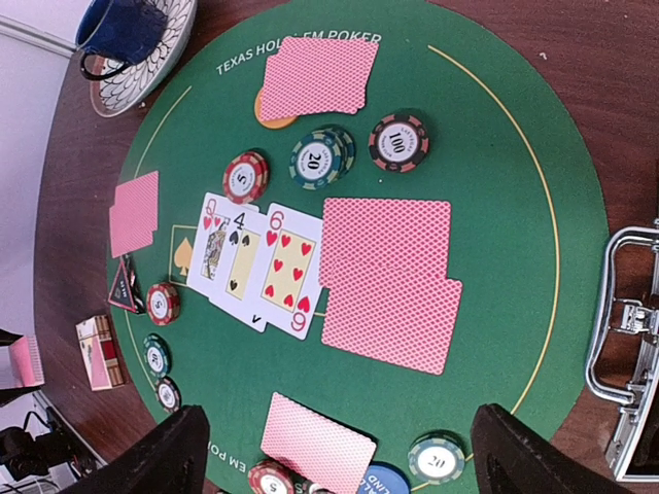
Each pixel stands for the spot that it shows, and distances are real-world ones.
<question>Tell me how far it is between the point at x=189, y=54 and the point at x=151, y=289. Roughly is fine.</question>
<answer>roughly 254 mm</answer>
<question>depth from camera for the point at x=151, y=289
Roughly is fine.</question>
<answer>roughly 305 mm</answer>
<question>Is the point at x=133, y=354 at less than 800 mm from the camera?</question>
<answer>yes</answer>
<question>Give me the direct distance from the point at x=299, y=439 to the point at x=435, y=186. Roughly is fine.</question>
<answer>roughly 217 mm</answer>
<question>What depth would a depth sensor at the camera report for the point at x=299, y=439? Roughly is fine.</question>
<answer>roughly 249 mm</answer>
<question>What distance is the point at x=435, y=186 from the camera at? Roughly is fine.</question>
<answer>roughly 216 mm</answer>
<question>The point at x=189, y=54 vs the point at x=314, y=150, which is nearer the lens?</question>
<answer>the point at x=314, y=150</answer>
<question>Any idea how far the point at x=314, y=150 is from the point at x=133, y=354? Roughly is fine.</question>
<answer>roughly 307 mm</answer>
